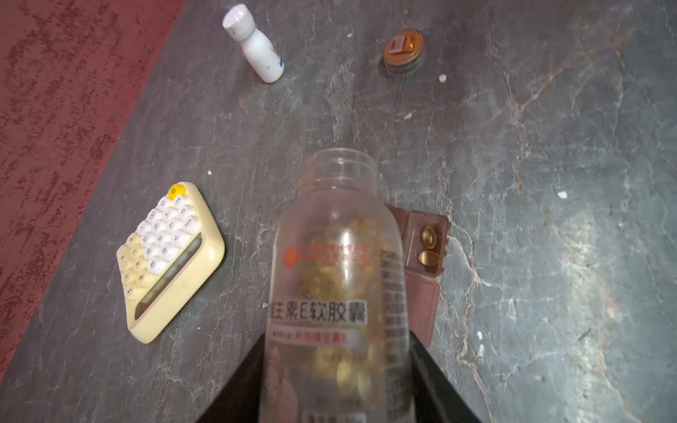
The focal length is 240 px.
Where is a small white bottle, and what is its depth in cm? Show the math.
Location: (262, 56)
Edges: (243, 52), (265, 35)
Apparent size = sqrt((265 - 243)^2 + (52 - 35)^2) = 28 px
True size ≈ 3.1 cm
Distance = focal length * true size / apparent size = 240 * 3.1 / 28 = 26.6 cm
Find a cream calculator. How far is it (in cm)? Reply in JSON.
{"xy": [170, 254], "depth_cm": 25.3}
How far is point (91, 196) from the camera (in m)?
0.411
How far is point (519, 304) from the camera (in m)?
0.148
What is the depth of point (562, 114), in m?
0.171
